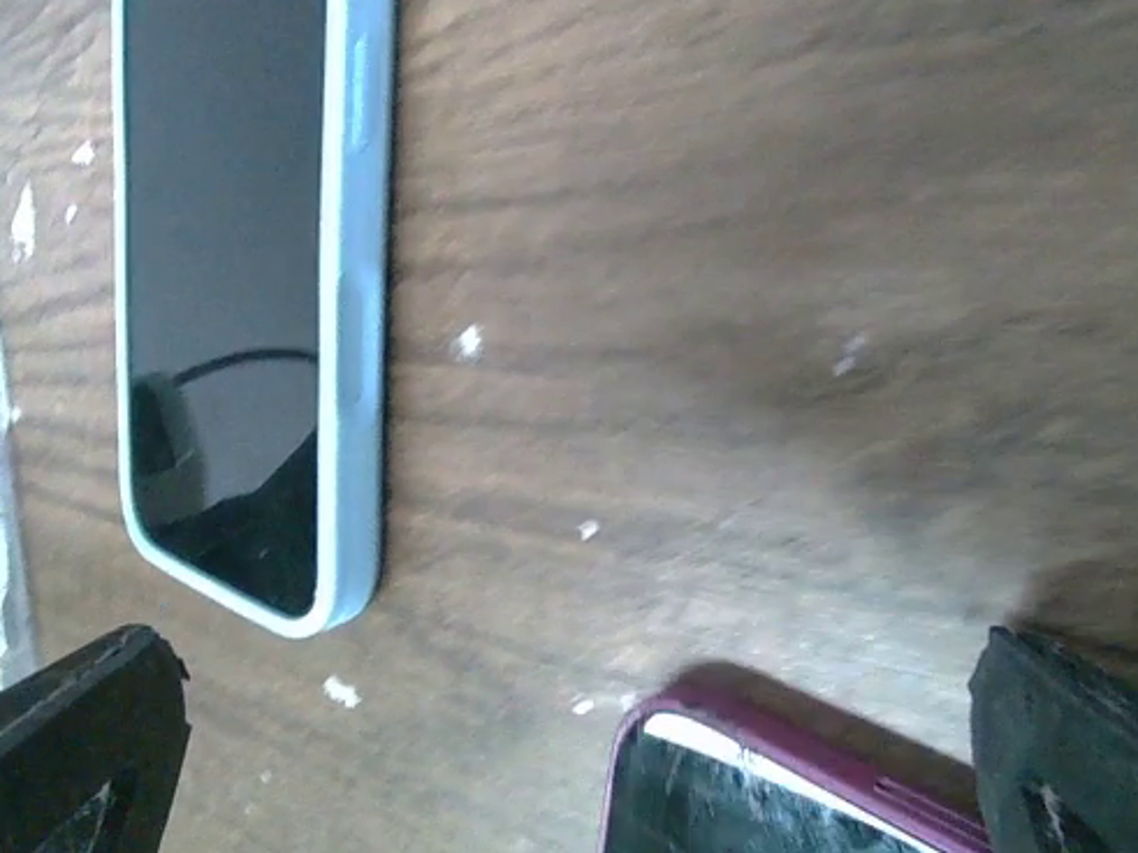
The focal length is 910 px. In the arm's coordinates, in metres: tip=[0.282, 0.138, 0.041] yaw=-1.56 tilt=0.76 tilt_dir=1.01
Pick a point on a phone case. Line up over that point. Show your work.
Phone case: pixel (956, 833)
Going straight down, the gripper lands at: (722, 608)
Gap right in the image ≈ 0.031 m
Gap up in the image ≈ -0.018 m
Image right, in the arm's axes = (cos(yaw), sin(yaw)) = (cos(-1.56), sin(-1.56)) = (0.011, -1.000)
Image up, in the arm's axes = (-sin(yaw), cos(yaw)) = (1.000, 0.011)
Move = gap right · image right + gap up · image up = 0.031 · (0.011, -1.000) + (-0.018) · (1.000, 0.011) = (-0.018, -0.031) m
New position = tip + move = (0.282, 0.138) + (-0.018, -0.031) = (0.264, 0.107) m
Distance to move = √((-0.018)² + (-0.031)²) = 0.036 m
Lined up before the move (within 0.02 m)? 0.036 ≥ 0.02, so no
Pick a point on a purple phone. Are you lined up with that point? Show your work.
Purple phone: pixel (735, 810)
Going straight down, the gripper lands at: (722, 608)
Gap right in the image ≈ 0.004 m
Gap up in the image ≈ -0.025 m
Image right, in the arm's axes = (cos(yaw), sin(yaw)) = (cos(-1.56), sin(-1.56)) = (0.011, -1.000)
Image up, in the arm's axes = (-sin(yaw), cos(yaw)) = (1.000, 0.011)
Move = gap right · image right + gap up · image up = 0.004 · (0.011, -1.000) + (-0.025) · (1.000, 0.011) = (-0.025, -0.004) m
New position = tip + move = (0.282, 0.138) + (-0.025, -0.004) = (0.257, 0.134) m
Distance to move = √((-0.025)² + (-0.004)²) = 0.025 m
Lined up (within 0.02 m)? 0.025 ≥ 0.02, so no
